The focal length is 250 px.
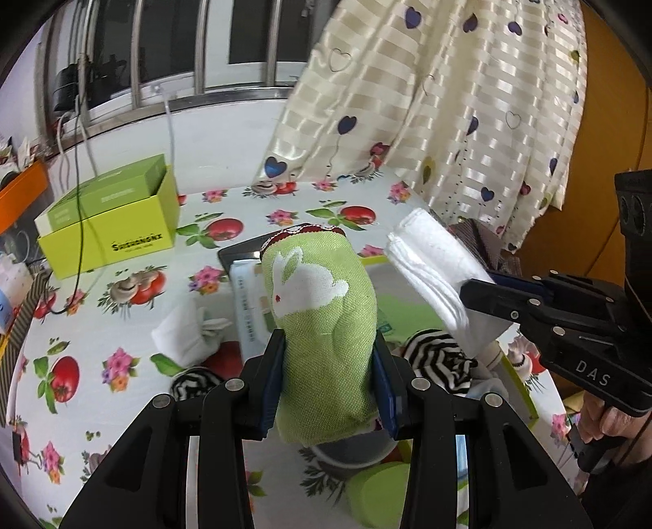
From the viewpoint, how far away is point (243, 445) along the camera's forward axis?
173 millimetres

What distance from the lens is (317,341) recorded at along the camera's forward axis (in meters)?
0.105

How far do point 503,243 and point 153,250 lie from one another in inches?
41.74

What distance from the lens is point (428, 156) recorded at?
545 mm

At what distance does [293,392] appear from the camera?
3.84 inches

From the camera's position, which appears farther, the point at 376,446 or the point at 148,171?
the point at 148,171

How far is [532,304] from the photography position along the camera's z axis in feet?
0.318

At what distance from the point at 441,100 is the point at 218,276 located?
60.4 cm

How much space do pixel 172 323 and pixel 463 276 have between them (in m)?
0.245

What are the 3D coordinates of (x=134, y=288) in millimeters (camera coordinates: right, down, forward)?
(-269, 22, 280)

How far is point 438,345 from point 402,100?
0.467 metres

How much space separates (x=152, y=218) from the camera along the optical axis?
0.302m

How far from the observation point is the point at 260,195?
1.615ft

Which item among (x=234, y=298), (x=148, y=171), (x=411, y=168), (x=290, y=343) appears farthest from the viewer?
(x=411, y=168)

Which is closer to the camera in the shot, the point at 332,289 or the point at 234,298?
the point at 332,289

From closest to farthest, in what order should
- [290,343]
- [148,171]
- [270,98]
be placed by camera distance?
1. [290,343]
2. [148,171]
3. [270,98]

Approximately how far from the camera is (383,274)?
339 millimetres

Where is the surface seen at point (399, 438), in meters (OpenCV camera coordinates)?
(0.024, 0.054, 0.066)

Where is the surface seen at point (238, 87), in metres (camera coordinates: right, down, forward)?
(-0.183, -0.396, 0.403)

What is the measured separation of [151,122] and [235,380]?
52.2cm

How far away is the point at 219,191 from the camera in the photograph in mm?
489

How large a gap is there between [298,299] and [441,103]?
1.986 ft

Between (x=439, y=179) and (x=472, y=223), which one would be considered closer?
(x=439, y=179)
